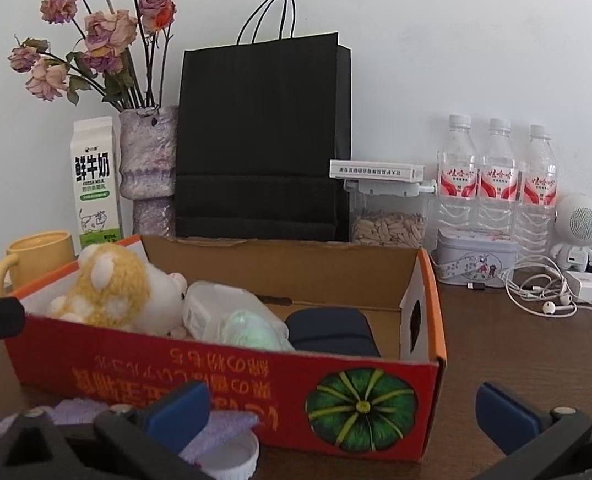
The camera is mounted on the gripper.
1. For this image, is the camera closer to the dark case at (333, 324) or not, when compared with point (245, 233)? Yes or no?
Yes
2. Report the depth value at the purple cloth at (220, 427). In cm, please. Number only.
18.8
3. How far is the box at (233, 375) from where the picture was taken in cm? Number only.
21.3
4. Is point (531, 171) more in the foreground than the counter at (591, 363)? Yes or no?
No
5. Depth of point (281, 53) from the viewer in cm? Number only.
54.1
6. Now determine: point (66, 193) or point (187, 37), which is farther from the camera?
point (66, 193)
